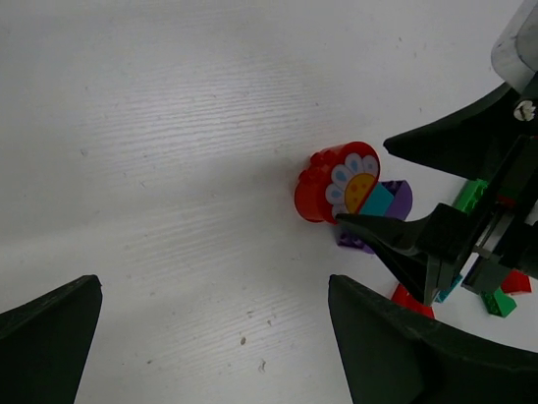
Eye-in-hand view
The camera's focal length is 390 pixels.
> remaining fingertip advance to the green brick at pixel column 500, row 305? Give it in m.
0.095 meters
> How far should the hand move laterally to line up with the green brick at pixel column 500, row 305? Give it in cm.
26.2 centimeters to the right
